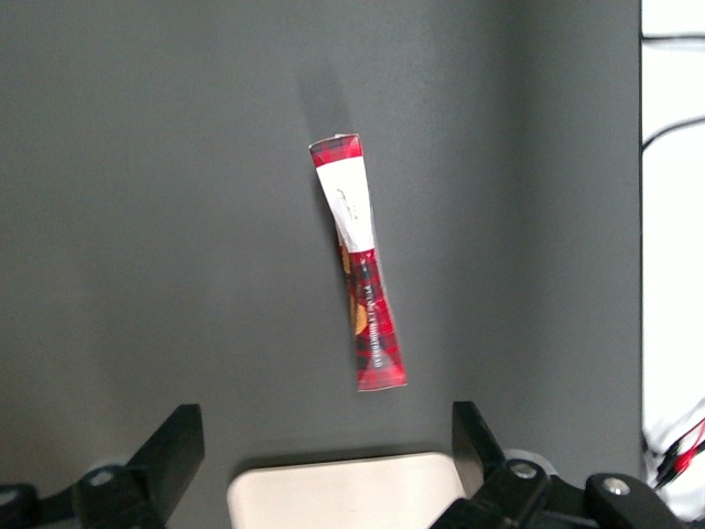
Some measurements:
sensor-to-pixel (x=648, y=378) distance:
45.7 cm.
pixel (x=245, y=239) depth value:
45.2 cm.
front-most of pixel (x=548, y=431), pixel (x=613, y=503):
Pixel (x=613, y=503).
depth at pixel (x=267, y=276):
45.6 cm.
